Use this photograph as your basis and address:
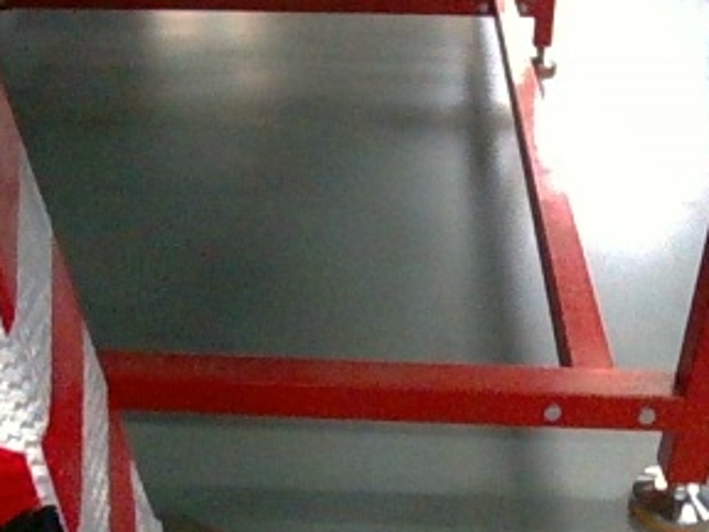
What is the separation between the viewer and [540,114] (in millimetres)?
1395

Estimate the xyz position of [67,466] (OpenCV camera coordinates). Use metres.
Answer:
(-0.161, 0.113, 0.550)

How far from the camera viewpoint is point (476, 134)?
173.1 cm

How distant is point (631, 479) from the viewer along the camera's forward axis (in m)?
0.937

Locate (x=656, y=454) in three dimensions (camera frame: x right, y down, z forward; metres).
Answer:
(0.300, 0.188, 0.971)

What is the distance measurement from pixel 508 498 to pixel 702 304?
0.265m

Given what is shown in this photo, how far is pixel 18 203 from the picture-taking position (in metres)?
0.537

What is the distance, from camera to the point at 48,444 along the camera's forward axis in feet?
1.719

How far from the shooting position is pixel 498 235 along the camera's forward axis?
1377 millimetres

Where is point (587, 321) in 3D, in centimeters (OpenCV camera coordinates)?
(22.1, 5.3, 93.2)

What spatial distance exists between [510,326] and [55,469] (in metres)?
0.727

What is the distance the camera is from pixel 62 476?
21.23 inches

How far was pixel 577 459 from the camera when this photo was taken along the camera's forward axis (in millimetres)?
964

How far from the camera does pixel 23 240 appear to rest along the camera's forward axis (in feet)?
1.744
